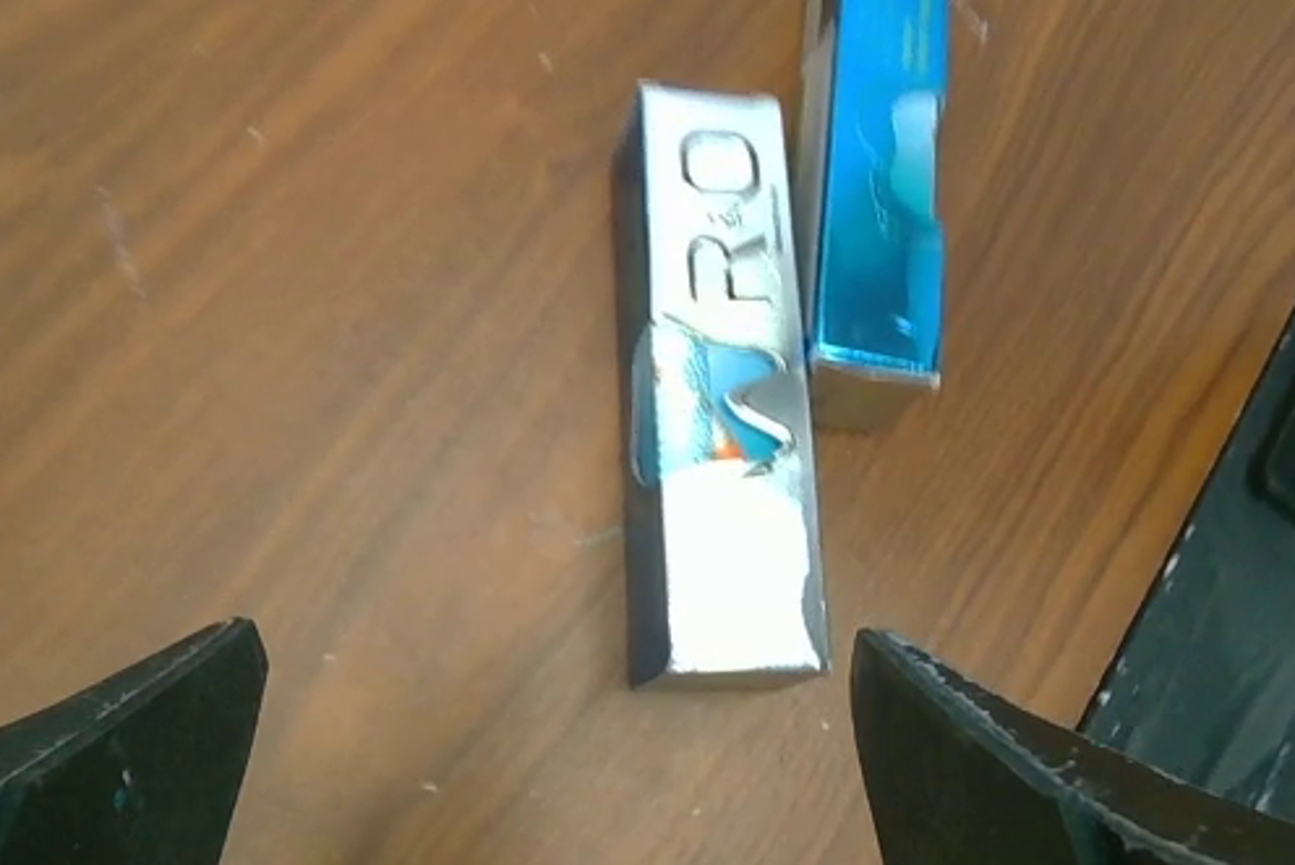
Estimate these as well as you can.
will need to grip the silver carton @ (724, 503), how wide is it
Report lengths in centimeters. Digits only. 5.4
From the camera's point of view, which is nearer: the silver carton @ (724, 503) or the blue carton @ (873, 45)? silver carton
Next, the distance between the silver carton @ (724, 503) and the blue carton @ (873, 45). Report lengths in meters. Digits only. 0.168
